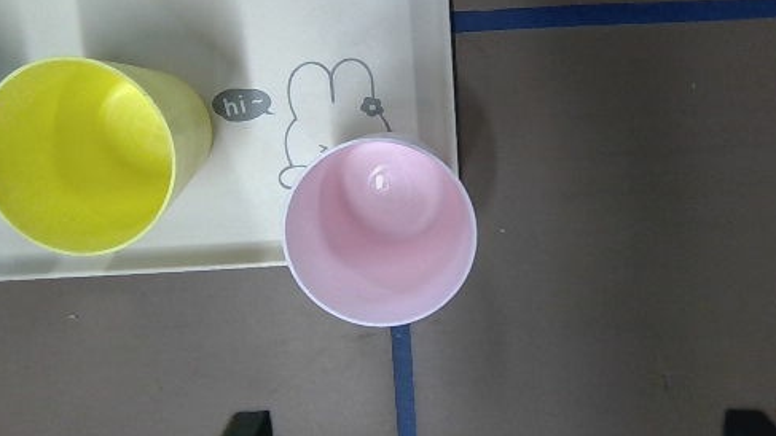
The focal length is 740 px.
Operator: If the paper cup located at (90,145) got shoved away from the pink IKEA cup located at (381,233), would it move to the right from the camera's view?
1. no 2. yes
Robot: 1
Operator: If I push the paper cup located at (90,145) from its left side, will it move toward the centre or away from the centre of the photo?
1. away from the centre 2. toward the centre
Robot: 2
